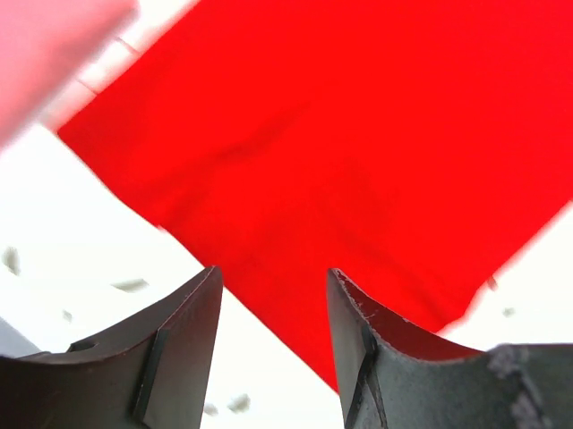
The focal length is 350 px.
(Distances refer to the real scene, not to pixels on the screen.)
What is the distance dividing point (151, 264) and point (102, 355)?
227mm

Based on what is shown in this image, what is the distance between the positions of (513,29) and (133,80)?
29.5 cm

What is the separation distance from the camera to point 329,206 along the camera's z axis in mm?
279

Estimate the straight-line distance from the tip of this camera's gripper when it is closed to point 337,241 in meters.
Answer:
0.142

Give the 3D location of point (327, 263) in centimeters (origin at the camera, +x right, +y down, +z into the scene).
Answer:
(2.8, 3.7, 28.4)

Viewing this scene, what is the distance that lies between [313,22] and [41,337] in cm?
32.5

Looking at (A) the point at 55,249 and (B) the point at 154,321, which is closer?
(B) the point at 154,321

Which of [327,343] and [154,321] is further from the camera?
[327,343]

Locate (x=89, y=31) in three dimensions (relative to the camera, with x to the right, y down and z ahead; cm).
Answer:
(-14.0, -12.8, 23.8)

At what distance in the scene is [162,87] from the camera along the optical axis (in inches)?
10.09

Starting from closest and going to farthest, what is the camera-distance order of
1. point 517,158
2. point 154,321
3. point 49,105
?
point 154,321 → point 49,105 → point 517,158

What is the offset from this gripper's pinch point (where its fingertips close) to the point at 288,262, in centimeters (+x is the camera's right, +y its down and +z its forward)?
(0.5, 1.2, 13.3)

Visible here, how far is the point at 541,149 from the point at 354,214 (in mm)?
164

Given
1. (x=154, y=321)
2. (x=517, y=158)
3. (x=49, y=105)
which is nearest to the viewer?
(x=154, y=321)

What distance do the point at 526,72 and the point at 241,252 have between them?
0.270m

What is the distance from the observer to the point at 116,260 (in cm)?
27.2

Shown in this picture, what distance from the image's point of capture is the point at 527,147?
28.4cm

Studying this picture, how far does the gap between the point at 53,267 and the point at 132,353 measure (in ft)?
0.847

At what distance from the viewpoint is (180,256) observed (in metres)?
0.275

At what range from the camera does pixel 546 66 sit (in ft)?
0.909

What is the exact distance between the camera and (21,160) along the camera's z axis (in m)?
0.259

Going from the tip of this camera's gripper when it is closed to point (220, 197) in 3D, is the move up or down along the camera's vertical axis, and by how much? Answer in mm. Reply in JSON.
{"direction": "up", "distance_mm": 39}

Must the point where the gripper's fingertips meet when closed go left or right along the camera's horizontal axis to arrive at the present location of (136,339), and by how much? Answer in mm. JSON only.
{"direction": "left", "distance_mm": 26}

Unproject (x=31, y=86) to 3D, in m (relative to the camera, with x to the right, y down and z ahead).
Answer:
(-0.180, -0.091, 0.238)

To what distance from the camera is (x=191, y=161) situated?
264 millimetres

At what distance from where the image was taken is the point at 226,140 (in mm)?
264

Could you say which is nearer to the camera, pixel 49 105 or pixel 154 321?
pixel 154 321
